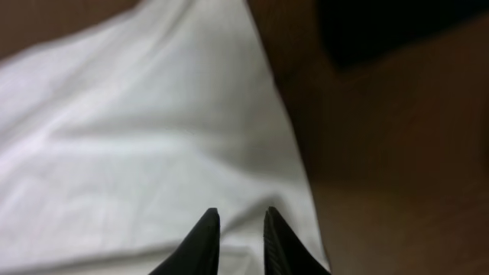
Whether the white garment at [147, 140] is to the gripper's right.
no
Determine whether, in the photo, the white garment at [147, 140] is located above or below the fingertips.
The white garment at [147, 140] appears above the fingertips in the photo.
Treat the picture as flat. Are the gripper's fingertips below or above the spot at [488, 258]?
In the picture, the gripper's fingertips are above the spot at [488, 258].
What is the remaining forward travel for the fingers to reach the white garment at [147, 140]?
About 87 millimetres along the axis.
